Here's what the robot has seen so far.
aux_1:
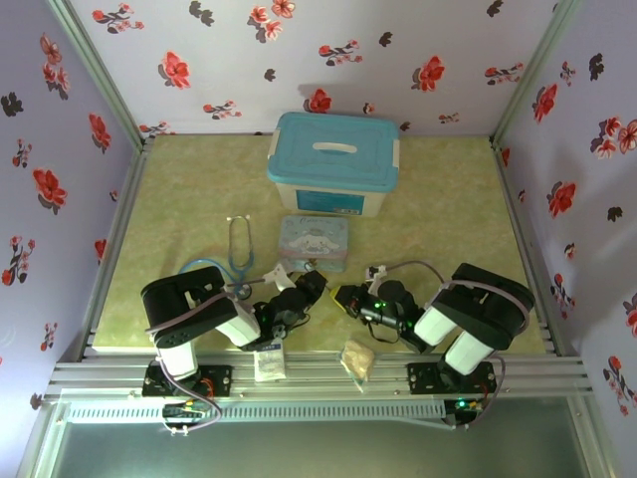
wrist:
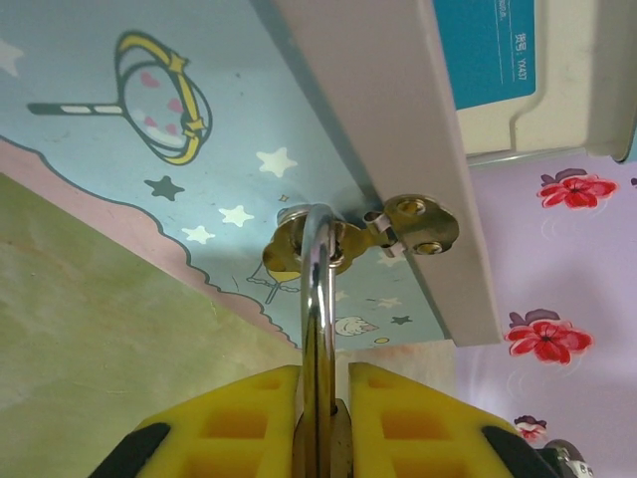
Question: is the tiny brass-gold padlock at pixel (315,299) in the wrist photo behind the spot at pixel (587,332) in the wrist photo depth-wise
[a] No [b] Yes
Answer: [a]

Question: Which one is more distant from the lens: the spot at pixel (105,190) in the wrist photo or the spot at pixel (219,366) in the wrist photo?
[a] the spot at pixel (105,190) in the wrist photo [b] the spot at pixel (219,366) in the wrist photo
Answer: [b]

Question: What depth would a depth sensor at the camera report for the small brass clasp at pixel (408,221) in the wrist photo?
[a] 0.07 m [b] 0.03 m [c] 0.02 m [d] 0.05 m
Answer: [a]

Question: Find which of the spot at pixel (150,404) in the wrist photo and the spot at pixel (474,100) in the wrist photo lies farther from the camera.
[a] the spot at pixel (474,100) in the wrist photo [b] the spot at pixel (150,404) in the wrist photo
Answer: [a]

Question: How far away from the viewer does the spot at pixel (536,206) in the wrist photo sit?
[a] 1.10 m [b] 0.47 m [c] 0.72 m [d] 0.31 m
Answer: [c]

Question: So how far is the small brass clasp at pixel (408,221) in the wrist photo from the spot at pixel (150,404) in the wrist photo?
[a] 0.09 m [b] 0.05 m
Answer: [a]

